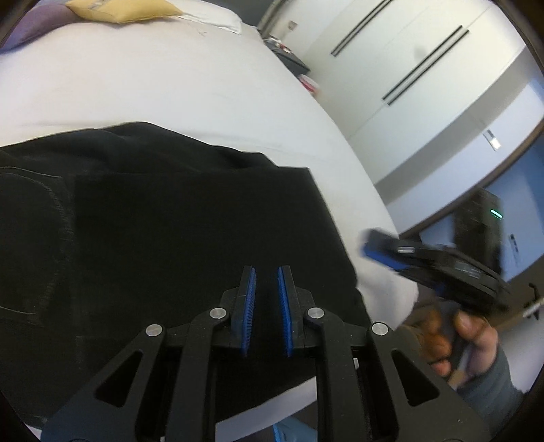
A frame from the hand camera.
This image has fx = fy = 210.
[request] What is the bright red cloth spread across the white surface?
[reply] The cloth spread across the white surface is black or very dark, not red.
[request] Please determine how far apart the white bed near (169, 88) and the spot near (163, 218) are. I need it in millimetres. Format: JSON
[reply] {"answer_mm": 279}
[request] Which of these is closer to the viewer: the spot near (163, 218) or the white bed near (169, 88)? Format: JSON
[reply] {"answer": "spot near (163, 218)"}
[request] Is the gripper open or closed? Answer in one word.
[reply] Open
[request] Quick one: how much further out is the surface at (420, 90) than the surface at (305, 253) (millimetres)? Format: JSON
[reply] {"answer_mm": 745}
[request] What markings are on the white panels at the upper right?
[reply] The white panels have dark, narrow straight lines on them.
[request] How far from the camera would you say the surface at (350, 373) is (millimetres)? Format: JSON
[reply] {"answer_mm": 46}
